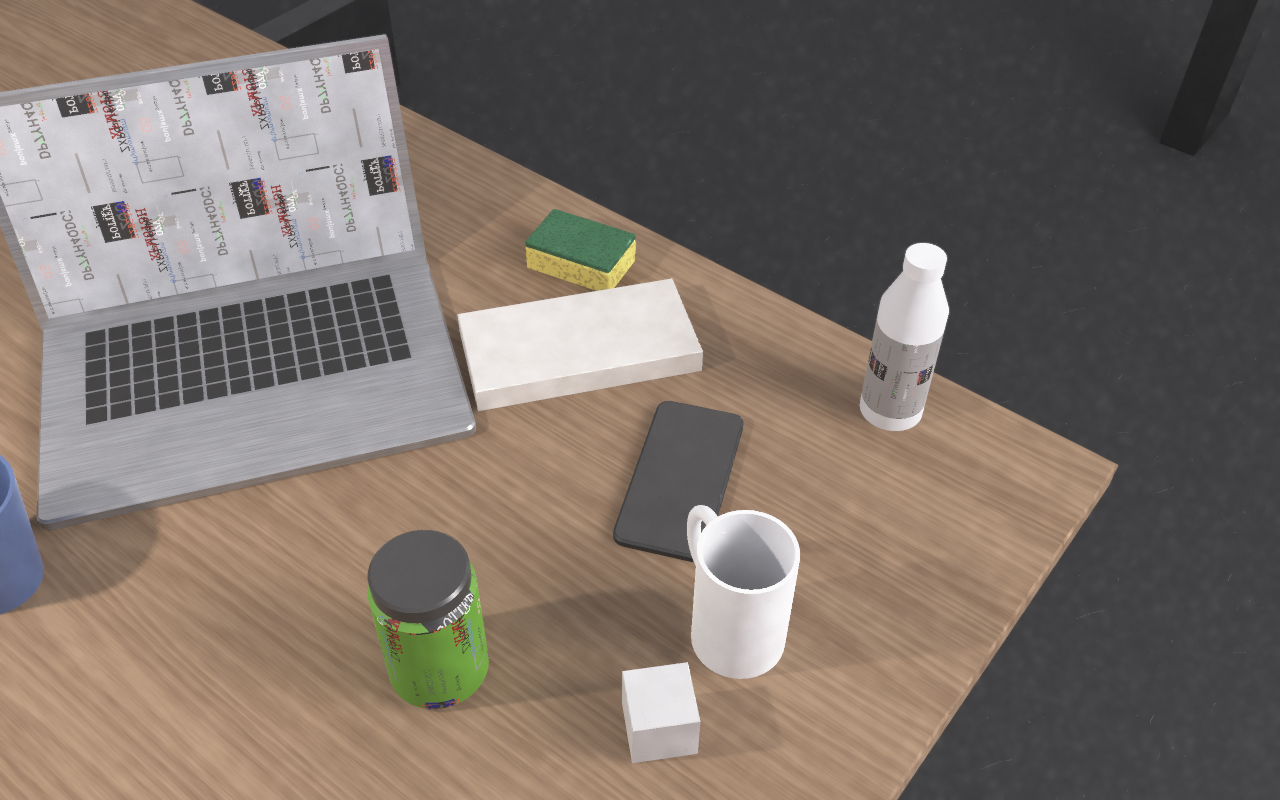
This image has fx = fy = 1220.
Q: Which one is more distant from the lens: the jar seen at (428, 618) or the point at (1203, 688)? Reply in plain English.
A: I think the point at (1203, 688).
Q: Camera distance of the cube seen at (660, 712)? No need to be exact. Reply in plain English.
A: I'd estimate 776 millimetres.
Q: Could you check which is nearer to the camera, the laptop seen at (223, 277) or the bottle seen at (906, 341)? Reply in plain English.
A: The bottle.
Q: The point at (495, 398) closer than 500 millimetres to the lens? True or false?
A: False.
